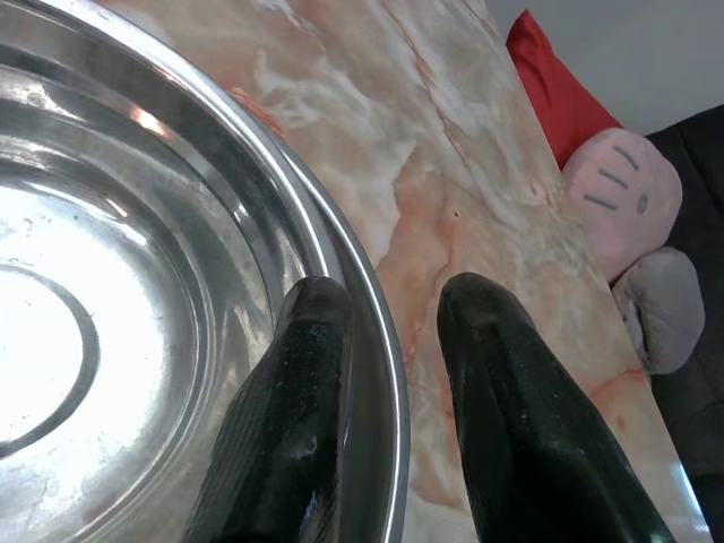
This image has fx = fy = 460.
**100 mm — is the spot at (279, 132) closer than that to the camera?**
No

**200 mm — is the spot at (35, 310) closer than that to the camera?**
Yes

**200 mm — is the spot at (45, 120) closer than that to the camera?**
Yes

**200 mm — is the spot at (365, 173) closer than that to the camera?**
No

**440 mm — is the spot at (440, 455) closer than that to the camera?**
Yes

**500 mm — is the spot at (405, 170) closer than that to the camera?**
Yes

